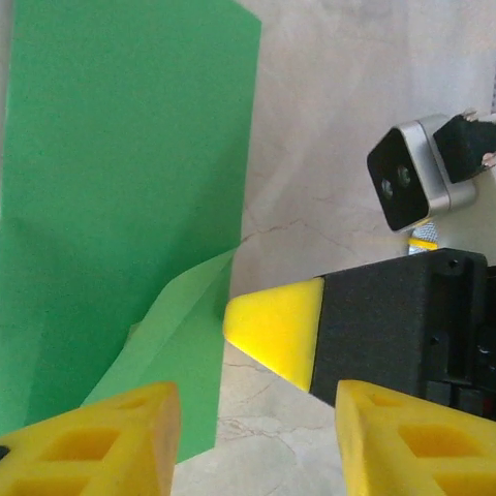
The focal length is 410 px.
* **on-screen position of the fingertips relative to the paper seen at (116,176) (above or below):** below
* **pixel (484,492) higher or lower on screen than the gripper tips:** lower
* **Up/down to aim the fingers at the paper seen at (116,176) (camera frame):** up
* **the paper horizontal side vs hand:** left
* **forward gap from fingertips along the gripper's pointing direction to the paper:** 2.7 in
